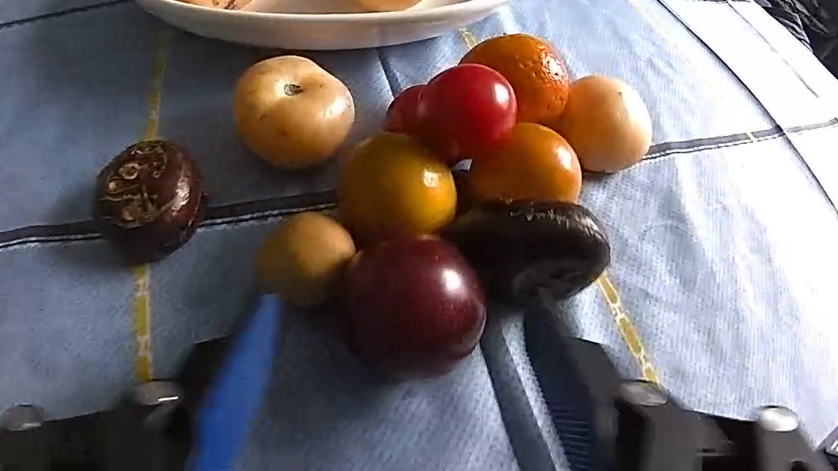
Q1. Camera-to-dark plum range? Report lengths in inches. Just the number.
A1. 4.5

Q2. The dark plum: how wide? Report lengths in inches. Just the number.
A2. 1.4

